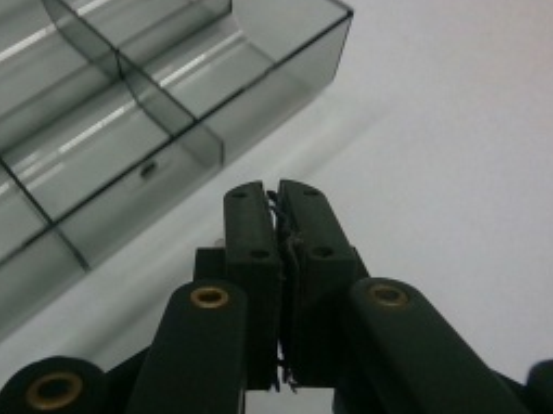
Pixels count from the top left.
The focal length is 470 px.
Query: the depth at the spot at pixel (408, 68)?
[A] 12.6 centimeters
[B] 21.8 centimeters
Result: B
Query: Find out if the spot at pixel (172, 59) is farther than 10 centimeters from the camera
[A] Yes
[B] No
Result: A
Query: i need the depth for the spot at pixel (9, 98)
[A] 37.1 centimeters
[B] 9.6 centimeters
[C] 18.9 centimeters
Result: C
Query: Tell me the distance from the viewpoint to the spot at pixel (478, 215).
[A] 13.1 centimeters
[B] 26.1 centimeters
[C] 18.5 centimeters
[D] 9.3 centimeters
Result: C
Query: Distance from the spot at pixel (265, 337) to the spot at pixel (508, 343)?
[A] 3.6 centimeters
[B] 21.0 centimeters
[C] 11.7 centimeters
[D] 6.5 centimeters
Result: C
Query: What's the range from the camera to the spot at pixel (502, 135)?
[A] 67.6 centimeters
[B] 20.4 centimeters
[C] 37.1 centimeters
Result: B
